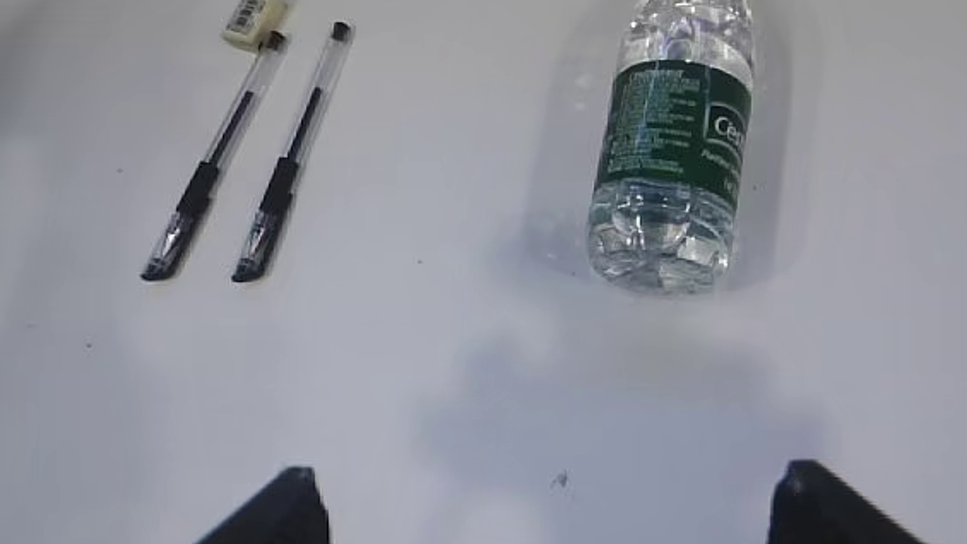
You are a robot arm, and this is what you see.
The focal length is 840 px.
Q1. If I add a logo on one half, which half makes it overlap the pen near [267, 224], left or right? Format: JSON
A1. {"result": "left"}

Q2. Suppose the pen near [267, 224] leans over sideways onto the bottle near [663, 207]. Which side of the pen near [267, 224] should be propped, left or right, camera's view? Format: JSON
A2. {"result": "right"}

